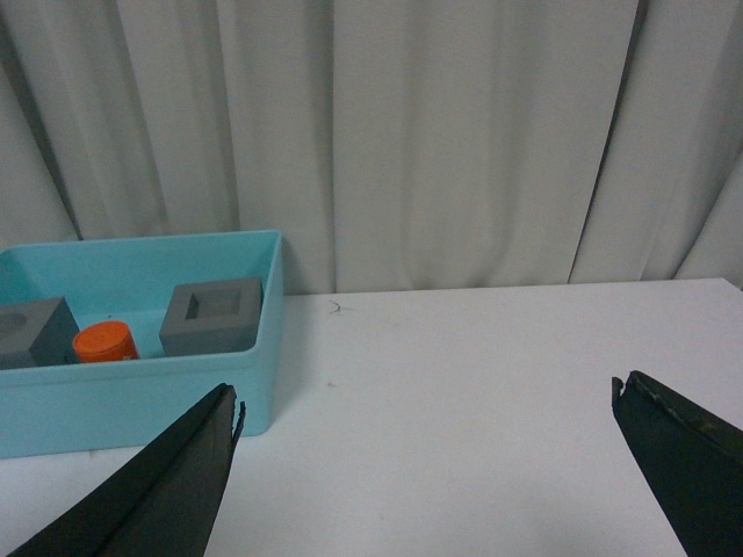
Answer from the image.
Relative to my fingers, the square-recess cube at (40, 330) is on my left.
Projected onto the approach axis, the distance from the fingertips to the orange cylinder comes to 250 millimetres.
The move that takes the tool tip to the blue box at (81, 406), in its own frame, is 243 millimetres left, 201 millimetres down and 194 millimetres forward.
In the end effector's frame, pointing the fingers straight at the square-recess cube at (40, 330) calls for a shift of 312 millimetres left and 176 millimetres down.
